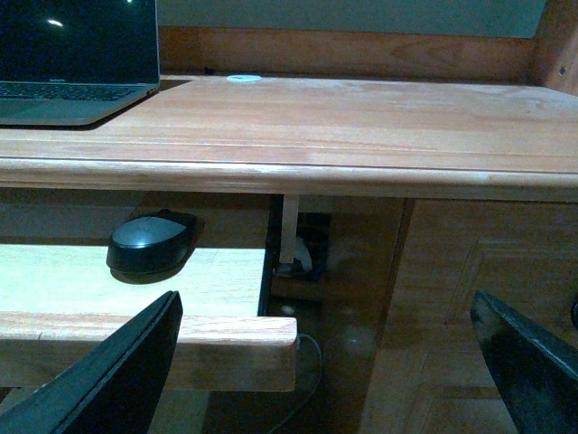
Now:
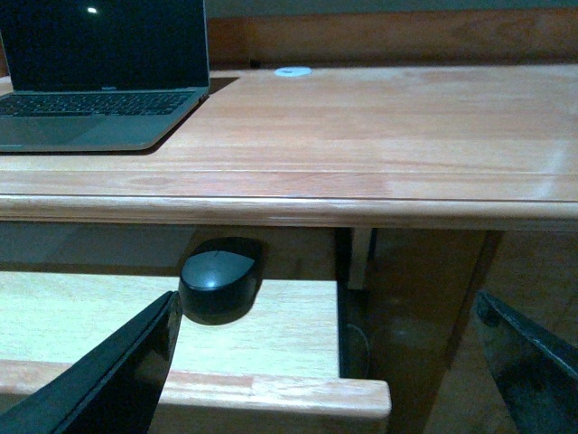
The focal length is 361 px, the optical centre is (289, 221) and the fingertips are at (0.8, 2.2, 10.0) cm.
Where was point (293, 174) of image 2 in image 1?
[225, 147]
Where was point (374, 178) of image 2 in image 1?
[299, 151]
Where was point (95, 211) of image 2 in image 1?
[25, 173]
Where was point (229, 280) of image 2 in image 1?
[159, 239]
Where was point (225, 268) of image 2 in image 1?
[155, 229]
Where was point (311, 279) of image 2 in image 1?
[241, 248]
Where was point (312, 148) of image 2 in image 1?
[247, 130]
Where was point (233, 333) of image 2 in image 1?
[159, 290]
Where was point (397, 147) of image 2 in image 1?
[326, 131]
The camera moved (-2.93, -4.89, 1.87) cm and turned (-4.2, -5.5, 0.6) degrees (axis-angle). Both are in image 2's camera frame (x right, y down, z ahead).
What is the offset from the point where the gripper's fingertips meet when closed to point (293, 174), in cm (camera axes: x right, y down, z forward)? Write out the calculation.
Match in image 1: (225, 147)
Lens distortion: small
With the camera's turn undone = (225, 147) rotated by (4.2, 5.5, -0.6) degrees = (259, 121)
Shift in y = 121 − 174 = -53 px
Pixels from centre = 121 − 221 = -100 px
Depth = (focal length × move down − pixels from centre × move ahead) ÷ shift = (361 × (-4.89) − (-100) × 1.87) ÷ (-53) = (-1765.29 − (-187)) ÷ (-53) = -1578.29 ÷ (-53) = 29.8 cm
Right of the camera = (x − centre x) × depth ÷ focal length = (293 − 289) × 29.8 ÷ 361 = 0.3 cm
Down from the camera = (y − centre y) × depth ÷ focal length = (174 − 221) × 29.8 ÷ 361 = -3.9 cm
From the fingertips = (right, down, depth) − fingertips = (0.3, -3.9, 29.8) − (0.8, 2.2, 10.0) = (-0.5, -6.1, 19.8) cm
Between the fingers? no
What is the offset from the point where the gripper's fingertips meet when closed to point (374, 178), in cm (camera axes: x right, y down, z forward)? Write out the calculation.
Match in image 1: (299, 151)
Lens distortion: small
With the camera's turn undone = (299, 151) rotated by (4.2, 5.5, -0.6) degrees = (333, 122)
Shift in y = 122 − 178 = -56 px
Pixels from centre = 122 − 221 = -99 px
Depth = (focal length × move down − pixels from centre × move ahead) ÷ shift = (361 × (-4.89) − (-99) × 1.87) ÷ (-56) = (-1765.29 − (-185.13)) ÷ (-56) = -1580.16 ÷ (-56) = 28.2 cm
Right of the camera = (x − centre x) × depth ÷ focal length = (374 − 289) × 28.2 ÷ 361 = 6.6 cm
Down from the camera = (y − centre y) × depth ÷ focal length = (178 − 221) × 28.2 ÷ 361 = -3.4 cm
From the fingertips = (right, down, depth) − fingertips = (6.6, -3.4, 28.2) − (0.8, 2.2, 10.0) = (5.8, -5.6, 18.2) cm
Between the fingers? no
